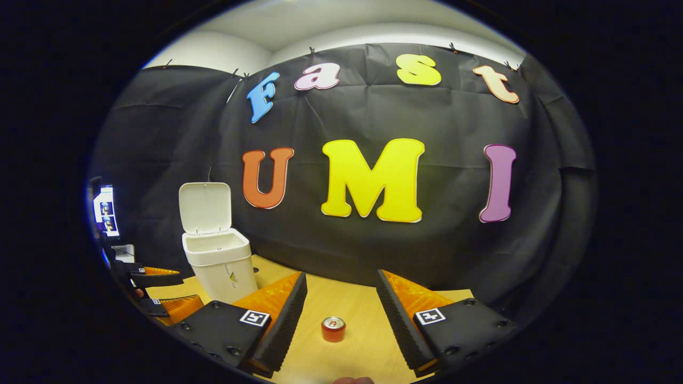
- depth reading for the surface at [401, 262]: 0.558 m
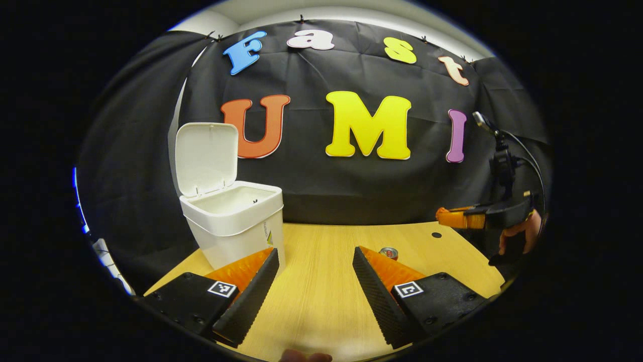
- depth reading for the surface at [330, 262]: 0.452 m
